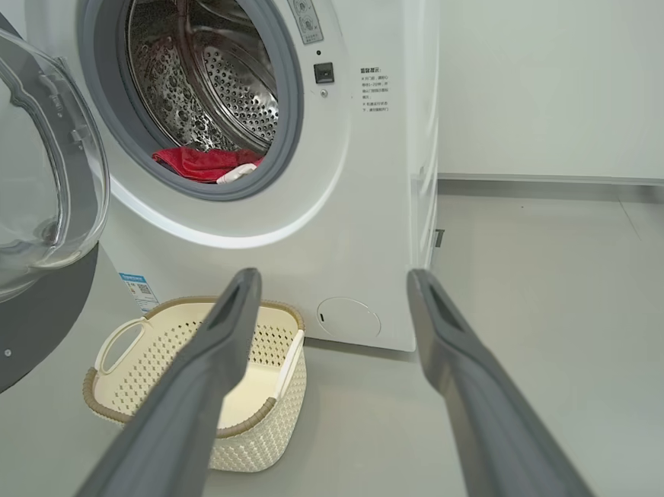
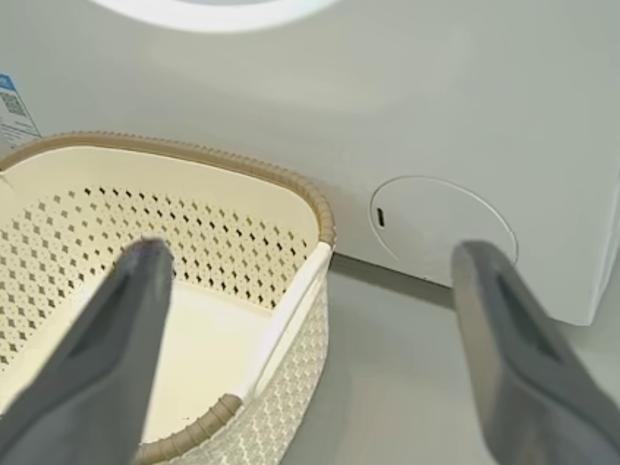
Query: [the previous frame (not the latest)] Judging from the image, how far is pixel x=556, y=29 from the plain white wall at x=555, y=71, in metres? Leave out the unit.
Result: 0.080
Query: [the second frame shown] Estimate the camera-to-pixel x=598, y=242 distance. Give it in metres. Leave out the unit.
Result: 0.462
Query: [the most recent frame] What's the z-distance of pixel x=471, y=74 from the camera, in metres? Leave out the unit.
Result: 0.417
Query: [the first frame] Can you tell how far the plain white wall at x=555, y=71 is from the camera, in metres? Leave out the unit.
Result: 0.843
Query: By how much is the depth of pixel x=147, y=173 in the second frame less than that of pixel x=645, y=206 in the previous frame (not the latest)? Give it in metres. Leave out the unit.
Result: 0.398
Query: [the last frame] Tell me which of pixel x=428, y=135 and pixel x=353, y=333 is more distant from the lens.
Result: pixel x=353, y=333
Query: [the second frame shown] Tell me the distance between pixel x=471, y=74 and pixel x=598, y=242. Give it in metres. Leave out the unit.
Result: 0.140
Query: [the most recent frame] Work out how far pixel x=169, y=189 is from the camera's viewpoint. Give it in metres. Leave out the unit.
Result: 0.548
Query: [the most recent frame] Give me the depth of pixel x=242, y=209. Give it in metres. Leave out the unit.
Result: 0.524
